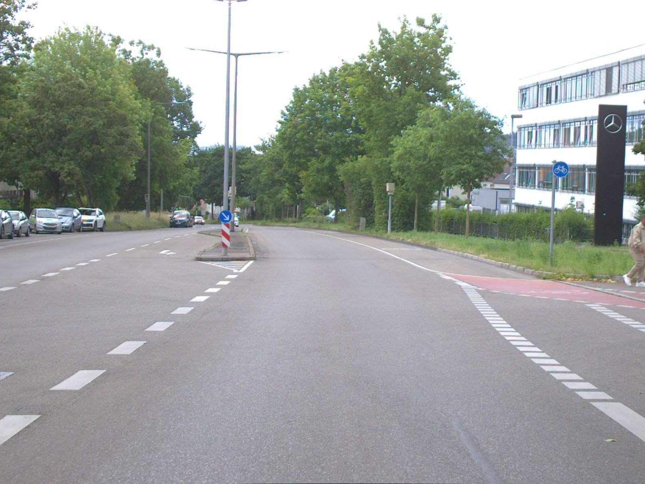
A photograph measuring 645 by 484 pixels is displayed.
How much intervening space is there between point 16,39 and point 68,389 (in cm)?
4850

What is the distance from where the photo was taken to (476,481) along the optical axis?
25.9ft

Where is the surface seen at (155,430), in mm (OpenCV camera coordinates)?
(-1149, 1287, 9506)

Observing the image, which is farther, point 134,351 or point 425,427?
point 134,351

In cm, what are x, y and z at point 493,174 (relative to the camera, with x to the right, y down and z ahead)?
(736, -286, 5924)

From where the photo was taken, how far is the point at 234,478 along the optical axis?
7898 mm

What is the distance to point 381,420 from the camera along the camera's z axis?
1002 centimetres

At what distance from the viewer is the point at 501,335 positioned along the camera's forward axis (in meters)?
17.2

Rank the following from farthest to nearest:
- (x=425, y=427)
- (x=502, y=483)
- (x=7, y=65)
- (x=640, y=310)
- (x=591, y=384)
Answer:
(x=7, y=65) → (x=640, y=310) → (x=591, y=384) → (x=425, y=427) → (x=502, y=483)

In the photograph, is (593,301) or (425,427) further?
(593,301)

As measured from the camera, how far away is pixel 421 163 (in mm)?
67746

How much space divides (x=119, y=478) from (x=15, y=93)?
168 ft

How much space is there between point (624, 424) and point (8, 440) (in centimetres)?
429

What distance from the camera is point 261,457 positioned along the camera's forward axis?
850 cm

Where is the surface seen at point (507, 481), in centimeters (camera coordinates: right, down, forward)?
(105, 136, 787)

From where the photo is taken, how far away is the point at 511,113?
5866cm

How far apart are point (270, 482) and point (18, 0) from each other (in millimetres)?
51331

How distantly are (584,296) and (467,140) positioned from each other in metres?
32.8

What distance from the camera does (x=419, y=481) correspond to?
7792mm

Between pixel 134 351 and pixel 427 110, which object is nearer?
pixel 134 351

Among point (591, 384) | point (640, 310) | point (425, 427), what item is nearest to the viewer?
point (425, 427)

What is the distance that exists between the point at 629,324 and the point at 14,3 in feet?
138

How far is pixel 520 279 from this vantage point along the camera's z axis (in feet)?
106
